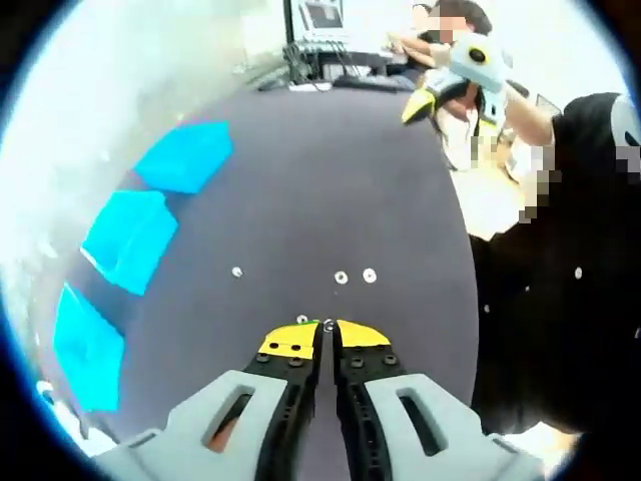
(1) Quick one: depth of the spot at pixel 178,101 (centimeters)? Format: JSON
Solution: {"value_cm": 44.7}
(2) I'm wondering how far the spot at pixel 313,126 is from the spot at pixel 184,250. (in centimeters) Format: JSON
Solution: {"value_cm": 30.2}
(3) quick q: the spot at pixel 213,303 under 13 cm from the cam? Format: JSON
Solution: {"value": false}
